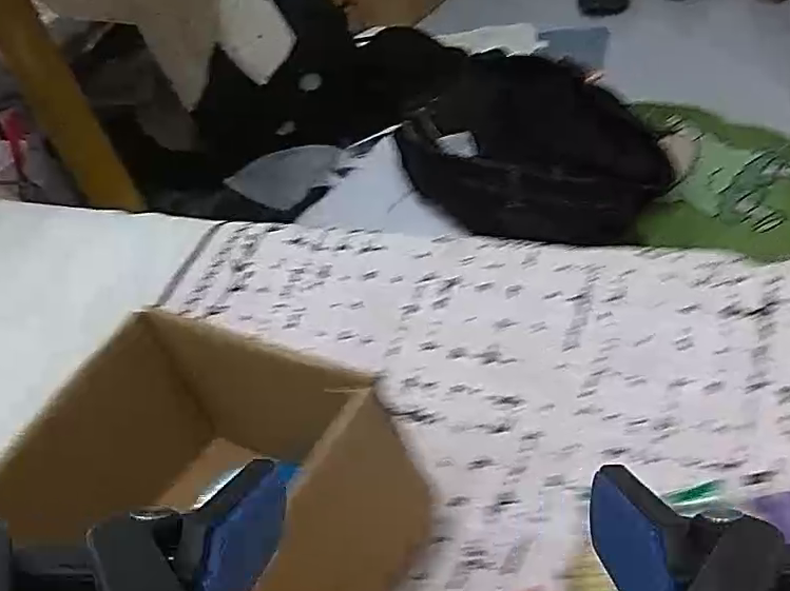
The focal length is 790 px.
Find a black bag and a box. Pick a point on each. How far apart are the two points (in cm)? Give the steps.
Black bag: pixel (527, 152), depth: about 106.1 cm
Box: pixel (176, 404), depth: about 40.3 cm
Difference across the image: about 36.2 cm
Depth difference = 106.1 - 40.3 = 65.8 cm
Straight-line distance = sqrt(difference across the image^2 + depth difference^2) = sqrt(36.2^2 + 65.8^2) = 75.1 cm
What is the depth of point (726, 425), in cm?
33.8
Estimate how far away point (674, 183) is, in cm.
112.0
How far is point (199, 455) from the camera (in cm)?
42.0
